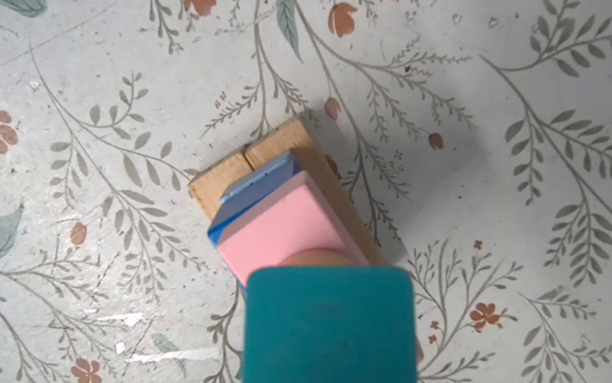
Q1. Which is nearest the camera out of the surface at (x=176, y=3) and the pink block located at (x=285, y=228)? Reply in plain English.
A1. Of the surface at (x=176, y=3) and the pink block located at (x=285, y=228), the shallower in depth is the pink block located at (x=285, y=228).

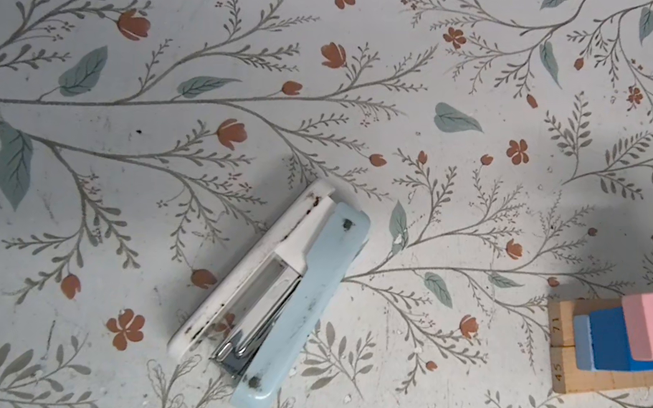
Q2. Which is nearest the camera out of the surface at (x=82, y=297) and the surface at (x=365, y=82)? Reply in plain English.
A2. Of the surface at (x=82, y=297) and the surface at (x=365, y=82), the shallower in depth is the surface at (x=82, y=297).

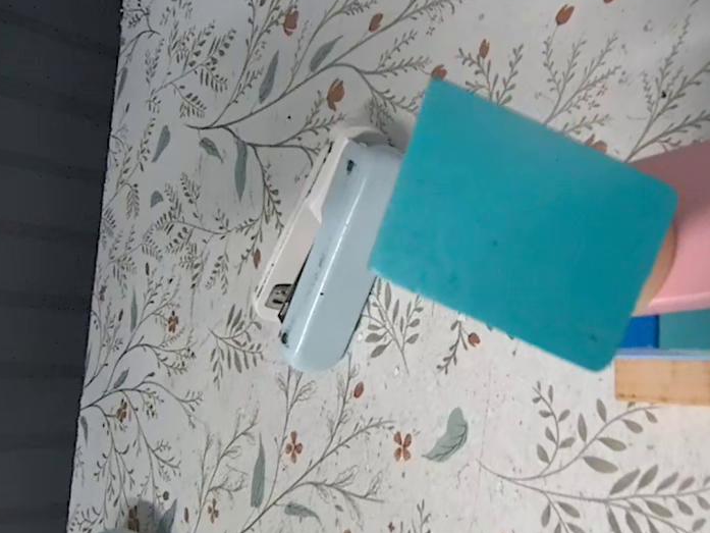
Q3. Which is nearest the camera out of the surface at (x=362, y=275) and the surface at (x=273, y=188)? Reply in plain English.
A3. Of the surface at (x=362, y=275) and the surface at (x=273, y=188), the shallower in depth is the surface at (x=362, y=275).

